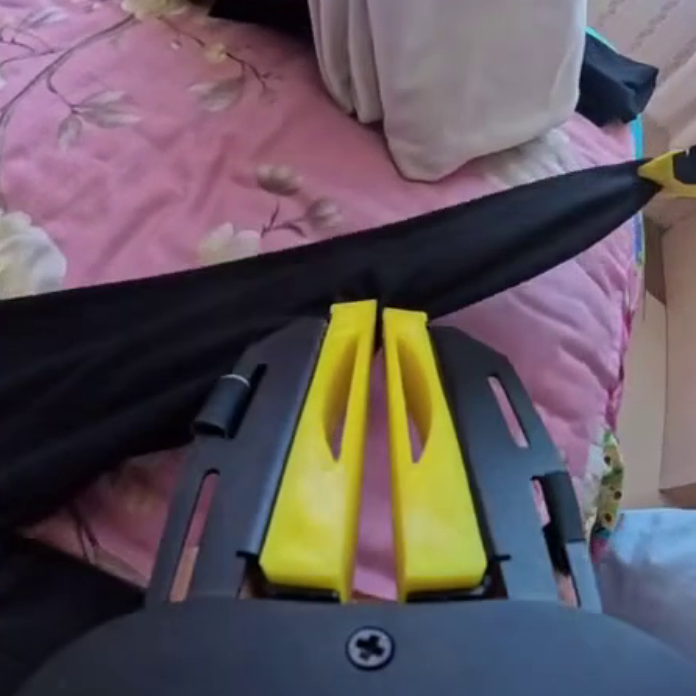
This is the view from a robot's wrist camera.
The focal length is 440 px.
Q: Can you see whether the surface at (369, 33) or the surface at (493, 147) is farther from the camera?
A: the surface at (493, 147)
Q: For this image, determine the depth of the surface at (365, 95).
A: 43 cm
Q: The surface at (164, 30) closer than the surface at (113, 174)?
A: no
